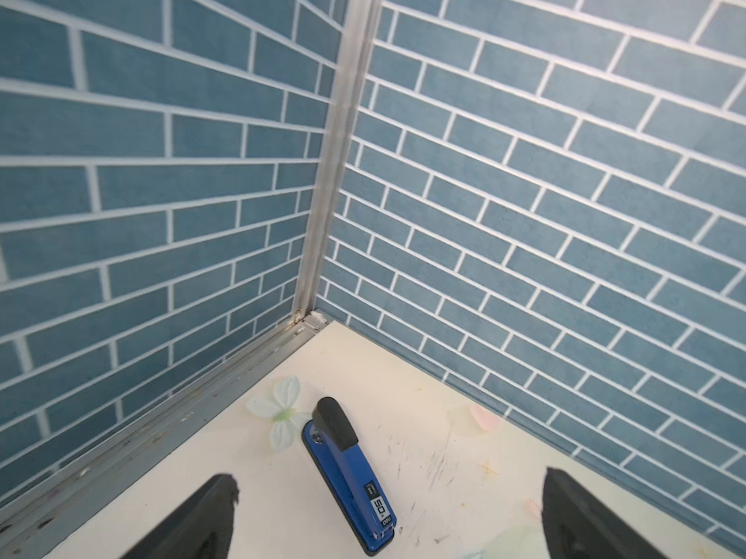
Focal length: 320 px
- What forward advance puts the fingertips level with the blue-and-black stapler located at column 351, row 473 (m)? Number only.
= 0.156
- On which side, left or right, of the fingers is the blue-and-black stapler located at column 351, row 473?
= left
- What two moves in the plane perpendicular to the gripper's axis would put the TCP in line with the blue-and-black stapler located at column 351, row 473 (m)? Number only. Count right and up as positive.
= [-0.037, -0.217]
